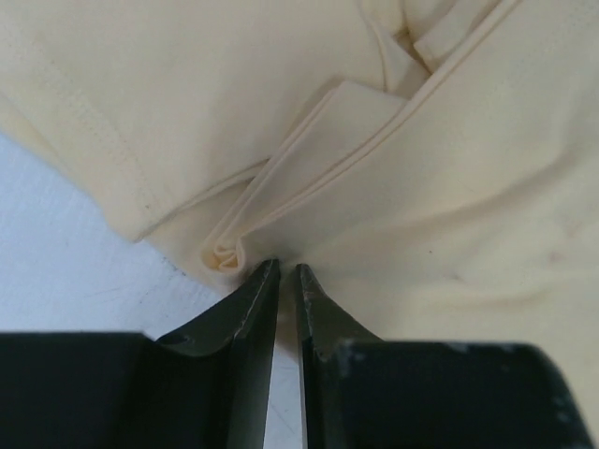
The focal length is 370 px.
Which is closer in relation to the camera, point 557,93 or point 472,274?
point 557,93

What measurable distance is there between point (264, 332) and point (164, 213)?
2.46 inches

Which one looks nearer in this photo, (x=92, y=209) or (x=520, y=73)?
(x=520, y=73)

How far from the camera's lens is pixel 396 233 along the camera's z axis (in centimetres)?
14.0

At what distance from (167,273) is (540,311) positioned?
0.161m

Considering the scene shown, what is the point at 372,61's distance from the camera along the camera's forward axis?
12.9 cm

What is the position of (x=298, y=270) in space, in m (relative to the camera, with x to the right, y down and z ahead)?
(0.000, 0.015, 0.133)

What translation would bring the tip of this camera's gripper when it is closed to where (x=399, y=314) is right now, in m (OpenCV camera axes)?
(0.047, 0.019, 0.004)

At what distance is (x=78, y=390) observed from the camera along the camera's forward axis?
1.20 inches

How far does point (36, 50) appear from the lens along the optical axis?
13.0cm

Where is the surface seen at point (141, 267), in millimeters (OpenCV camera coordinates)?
(-67, 17, 157)

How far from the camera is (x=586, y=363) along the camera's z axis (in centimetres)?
15.9

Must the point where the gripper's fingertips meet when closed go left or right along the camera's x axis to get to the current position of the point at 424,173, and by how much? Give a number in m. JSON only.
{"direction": "right", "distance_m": 0.051}

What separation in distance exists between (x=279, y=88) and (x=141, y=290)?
0.336 ft

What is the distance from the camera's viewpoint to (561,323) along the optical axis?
157 mm

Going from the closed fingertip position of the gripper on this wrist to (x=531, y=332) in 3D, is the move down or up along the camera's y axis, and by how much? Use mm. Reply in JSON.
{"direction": "down", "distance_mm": 28}

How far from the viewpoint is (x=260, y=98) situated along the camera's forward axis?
5.21 inches

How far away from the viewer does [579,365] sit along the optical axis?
159mm

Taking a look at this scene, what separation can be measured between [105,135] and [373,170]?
0.100 m

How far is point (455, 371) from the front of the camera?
0.031 meters

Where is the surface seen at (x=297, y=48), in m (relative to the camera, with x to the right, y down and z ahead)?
(0.000, -0.063, 0.128)

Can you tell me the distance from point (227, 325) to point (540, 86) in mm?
128

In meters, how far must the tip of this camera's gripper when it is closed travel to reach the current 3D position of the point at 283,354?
0.043

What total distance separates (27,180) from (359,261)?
0.454ft

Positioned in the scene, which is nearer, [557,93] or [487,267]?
[557,93]
